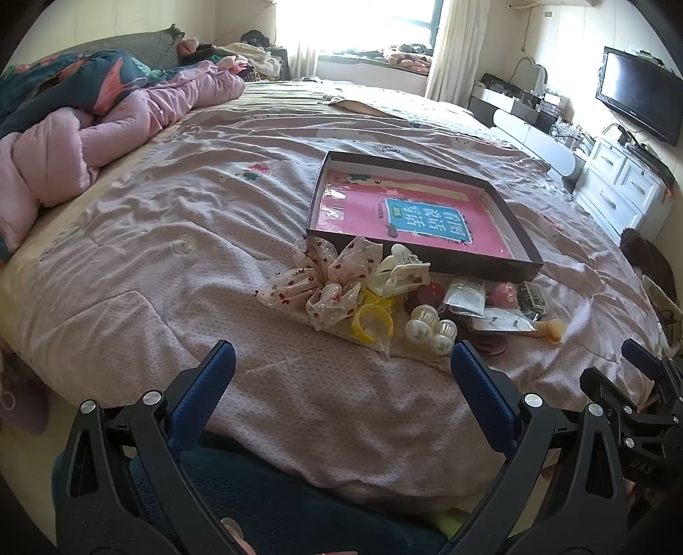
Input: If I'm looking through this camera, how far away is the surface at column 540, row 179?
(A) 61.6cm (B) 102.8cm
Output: A
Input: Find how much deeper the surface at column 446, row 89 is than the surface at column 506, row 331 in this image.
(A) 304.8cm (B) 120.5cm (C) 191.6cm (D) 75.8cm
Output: C
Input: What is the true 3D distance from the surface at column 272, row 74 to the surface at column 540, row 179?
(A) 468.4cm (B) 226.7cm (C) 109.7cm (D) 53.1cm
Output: B
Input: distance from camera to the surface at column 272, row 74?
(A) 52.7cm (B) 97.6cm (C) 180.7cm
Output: C
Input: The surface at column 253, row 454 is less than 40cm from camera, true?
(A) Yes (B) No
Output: A
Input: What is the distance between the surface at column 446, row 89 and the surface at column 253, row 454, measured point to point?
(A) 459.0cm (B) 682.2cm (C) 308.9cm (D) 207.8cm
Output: C
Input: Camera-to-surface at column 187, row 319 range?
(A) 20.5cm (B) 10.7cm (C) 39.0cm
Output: A
